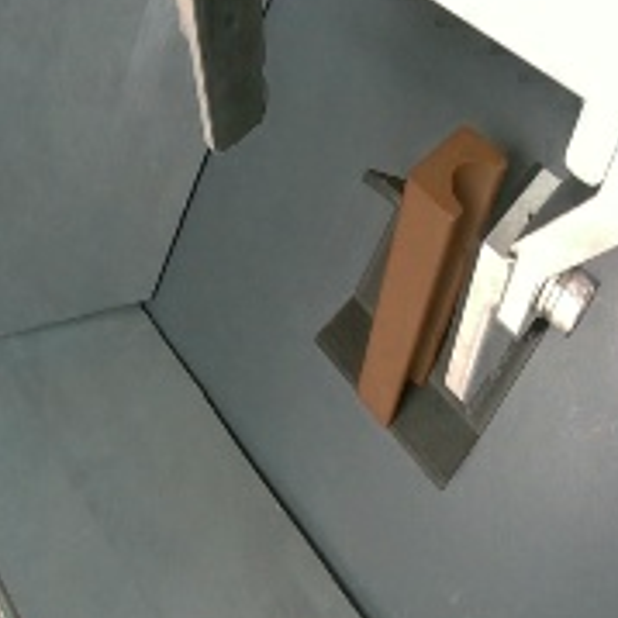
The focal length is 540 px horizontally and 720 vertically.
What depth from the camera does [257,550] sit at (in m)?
0.437

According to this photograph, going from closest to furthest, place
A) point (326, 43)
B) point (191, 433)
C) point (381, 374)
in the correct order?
point (381, 374), point (326, 43), point (191, 433)

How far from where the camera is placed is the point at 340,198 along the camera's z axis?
417 mm

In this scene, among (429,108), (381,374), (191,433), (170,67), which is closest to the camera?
(381,374)

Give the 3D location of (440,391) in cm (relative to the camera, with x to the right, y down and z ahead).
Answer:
(9.2, 4.4, 37.6)

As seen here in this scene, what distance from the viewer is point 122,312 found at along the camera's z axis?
1.735 ft

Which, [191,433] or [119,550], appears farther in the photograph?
[191,433]

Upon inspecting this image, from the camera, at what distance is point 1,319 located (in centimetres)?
51.6

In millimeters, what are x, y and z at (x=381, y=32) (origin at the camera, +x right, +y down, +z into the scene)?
(53, -150, 393)

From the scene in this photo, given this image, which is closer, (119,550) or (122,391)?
(119,550)

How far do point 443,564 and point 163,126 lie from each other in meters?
0.348

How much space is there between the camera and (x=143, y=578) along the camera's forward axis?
1.416 feet

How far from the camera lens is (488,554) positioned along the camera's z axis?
0.371m

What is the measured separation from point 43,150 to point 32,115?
0.073 ft

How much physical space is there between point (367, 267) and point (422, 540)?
15.8cm

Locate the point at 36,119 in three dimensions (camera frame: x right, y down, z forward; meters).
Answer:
(-0.227, -0.119, 0.452)

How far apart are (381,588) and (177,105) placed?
340 millimetres

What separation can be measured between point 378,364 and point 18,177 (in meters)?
0.342

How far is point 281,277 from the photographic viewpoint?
0.450 meters

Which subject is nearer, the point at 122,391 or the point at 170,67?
the point at 170,67

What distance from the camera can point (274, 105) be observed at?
444mm

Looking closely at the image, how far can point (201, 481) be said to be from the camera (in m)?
0.461

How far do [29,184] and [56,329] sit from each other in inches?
4.32
